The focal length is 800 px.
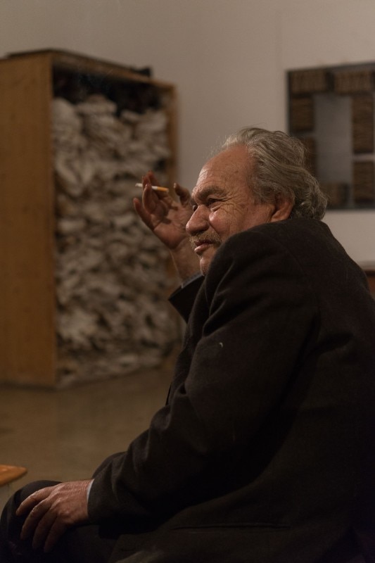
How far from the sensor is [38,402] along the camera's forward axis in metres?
4.66

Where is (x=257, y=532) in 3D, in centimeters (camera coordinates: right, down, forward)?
(11, 40, 127)

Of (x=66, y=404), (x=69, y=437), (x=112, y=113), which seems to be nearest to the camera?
(x=69, y=437)

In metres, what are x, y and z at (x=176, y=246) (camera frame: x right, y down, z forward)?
(-0.03, -0.10, 2.19)

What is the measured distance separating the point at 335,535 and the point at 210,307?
1.37ft

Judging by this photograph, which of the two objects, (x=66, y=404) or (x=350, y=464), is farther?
(x=66, y=404)

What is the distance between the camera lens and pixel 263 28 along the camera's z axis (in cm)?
536

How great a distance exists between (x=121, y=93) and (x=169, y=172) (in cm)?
68

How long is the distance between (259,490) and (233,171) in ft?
1.99

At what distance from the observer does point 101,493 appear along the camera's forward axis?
1.35 m

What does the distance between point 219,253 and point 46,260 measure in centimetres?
384

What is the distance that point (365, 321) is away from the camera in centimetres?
131

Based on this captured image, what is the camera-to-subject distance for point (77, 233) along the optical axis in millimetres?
5215

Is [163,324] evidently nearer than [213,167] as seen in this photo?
No

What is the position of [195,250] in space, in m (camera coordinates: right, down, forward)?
(0.02, -0.06, 1.64)

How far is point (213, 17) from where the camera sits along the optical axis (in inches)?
216

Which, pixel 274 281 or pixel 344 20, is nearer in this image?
pixel 274 281

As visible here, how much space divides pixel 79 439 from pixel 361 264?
1668mm

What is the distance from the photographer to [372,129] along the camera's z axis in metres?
5.17

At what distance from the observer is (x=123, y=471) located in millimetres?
1315

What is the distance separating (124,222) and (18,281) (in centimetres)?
85

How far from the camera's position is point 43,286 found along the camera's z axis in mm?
5047

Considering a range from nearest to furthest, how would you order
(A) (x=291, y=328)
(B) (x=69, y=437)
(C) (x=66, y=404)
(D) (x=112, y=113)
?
(A) (x=291, y=328) → (B) (x=69, y=437) → (C) (x=66, y=404) → (D) (x=112, y=113)
